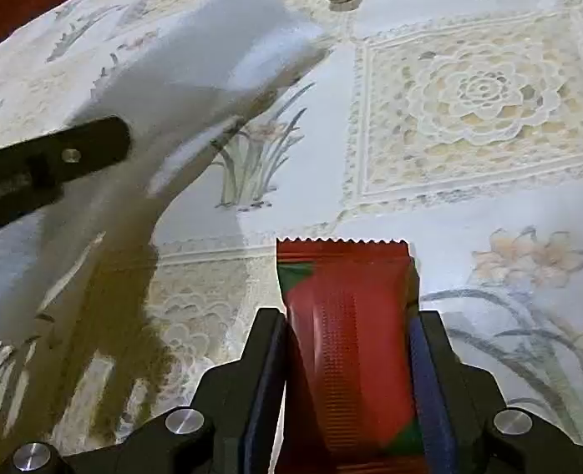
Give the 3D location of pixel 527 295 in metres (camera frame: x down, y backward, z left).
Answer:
(0.016, -0.124, -0.061)

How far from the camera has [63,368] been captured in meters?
0.18

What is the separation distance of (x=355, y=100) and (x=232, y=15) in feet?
0.23

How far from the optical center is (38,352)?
19.2cm

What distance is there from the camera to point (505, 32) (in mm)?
186

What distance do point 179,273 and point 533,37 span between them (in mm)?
165

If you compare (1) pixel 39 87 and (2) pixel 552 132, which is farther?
(1) pixel 39 87

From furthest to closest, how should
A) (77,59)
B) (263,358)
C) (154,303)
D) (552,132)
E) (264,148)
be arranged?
(77,59), (264,148), (154,303), (552,132), (263,358)

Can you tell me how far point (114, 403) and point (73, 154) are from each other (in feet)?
0.28

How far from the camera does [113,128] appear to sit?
18.2 centimetres

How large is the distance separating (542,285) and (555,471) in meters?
0.07

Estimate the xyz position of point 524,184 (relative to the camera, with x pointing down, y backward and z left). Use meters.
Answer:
(-0.015, -0.143, -0.070)

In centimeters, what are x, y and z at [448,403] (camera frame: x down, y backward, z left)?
(2.9, -8.2, -2.6)

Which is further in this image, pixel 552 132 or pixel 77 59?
pixel 77 59

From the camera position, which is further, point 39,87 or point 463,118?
point 39,87

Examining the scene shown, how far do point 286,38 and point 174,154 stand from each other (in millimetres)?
73

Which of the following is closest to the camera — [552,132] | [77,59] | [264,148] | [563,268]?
[563,268]

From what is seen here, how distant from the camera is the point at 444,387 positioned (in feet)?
0.28

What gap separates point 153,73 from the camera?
0.664 feet

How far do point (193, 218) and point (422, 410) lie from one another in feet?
0.42

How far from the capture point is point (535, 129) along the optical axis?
0.15 meters

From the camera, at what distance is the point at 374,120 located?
7.33 inches

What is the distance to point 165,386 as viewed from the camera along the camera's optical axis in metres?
0.16
